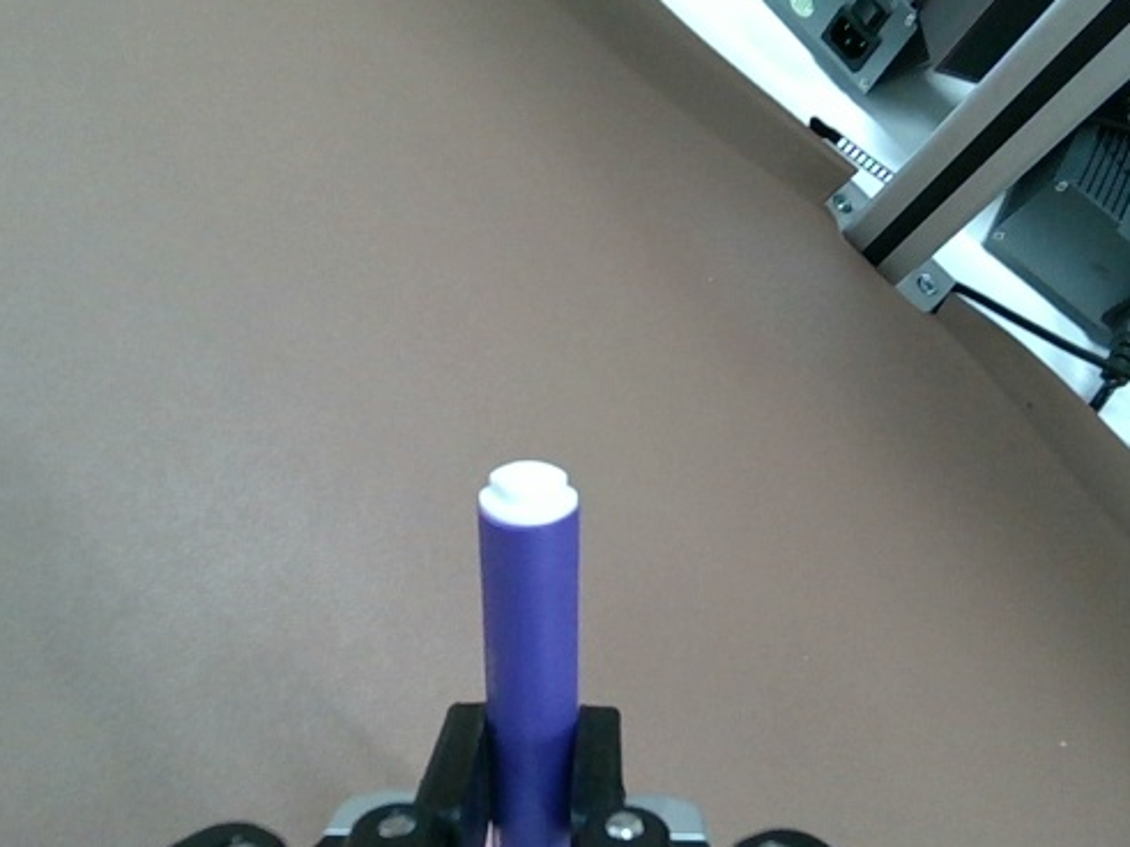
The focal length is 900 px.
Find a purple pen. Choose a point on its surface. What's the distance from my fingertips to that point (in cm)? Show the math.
Where the fingertips would meet: at (531, 761), depth ~ 16.4 cm
Purple pen: at (528, 634), depth ~ 13.8 cm
Ahead = object depth - fingertip depth = 13.8 - 16.4 = -2.6 cm
Right of the fingertips ~ 0.1 cm
Down from the fingertips ~ -3.0 cm
Straight-line distance = sqrt(ahead**2 + right**2 + down**2) = sqrt((-2.6)**2 + 0.1**2 + (-3.0)**2) = 4.0 cm
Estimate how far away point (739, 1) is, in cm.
50.6
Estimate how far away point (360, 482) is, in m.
0.307
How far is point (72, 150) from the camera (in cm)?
32.5
